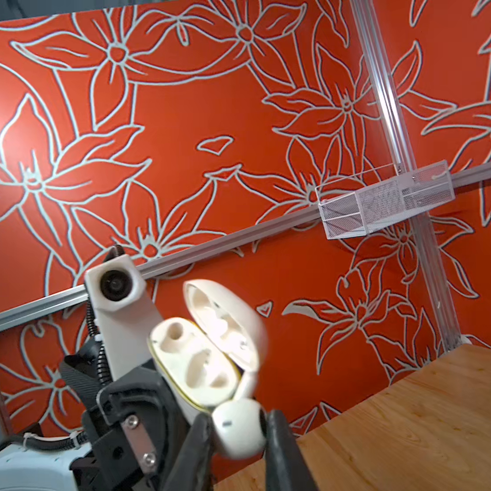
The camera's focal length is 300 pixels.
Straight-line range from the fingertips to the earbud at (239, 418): 0.8 cm.
